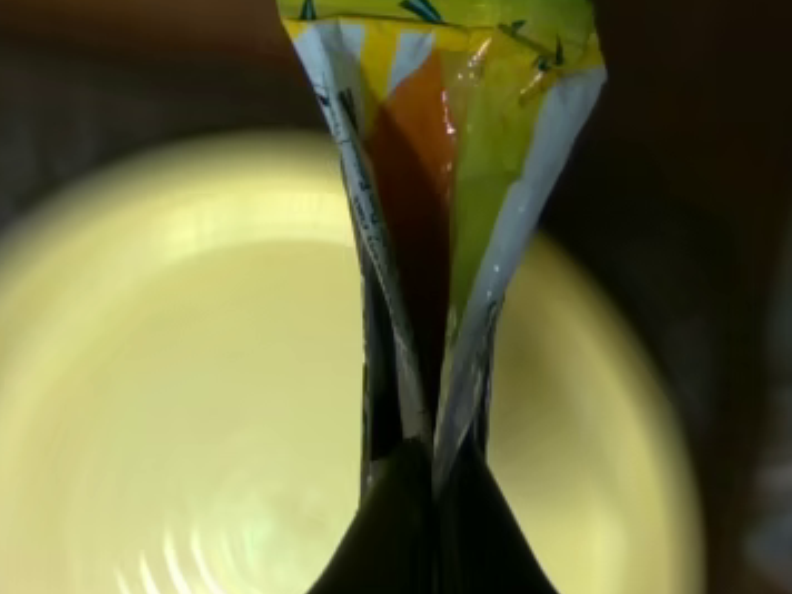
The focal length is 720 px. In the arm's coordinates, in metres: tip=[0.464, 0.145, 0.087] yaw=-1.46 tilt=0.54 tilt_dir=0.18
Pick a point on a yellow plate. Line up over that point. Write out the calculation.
Yellow plate: pixel (112, 472)
Going straight down, the gripper lands at: (439, 407)
Error right in the image ~ -0.086 m
Error up in the image ~ -0.019 m
Image right, in the arm's axes = (cos(yaw), sin(yaw)) = (cos(-1.46), sin(-1.46)) = (0.111, -0.994)
Image up, in the arm's axes = (-sin(yaw), cos(yaw)) = (0.994, 0.111)
Move = error right * image right + error up * image up = -0.086 * (0.111, -0.994) + (-0.019) * (0.994, 0.111) = (-0.028, 0.083) m
Goal = tip + move = (0.464, 0.145) + (-0.028, 0.083) = (0.436, 0.228) m
Length of the move = sqrt((-0.028)**2 + 0.083**2) = 0.088 m
Already lined up (within 0.02 m)? 0.088 >= 0.02, so no
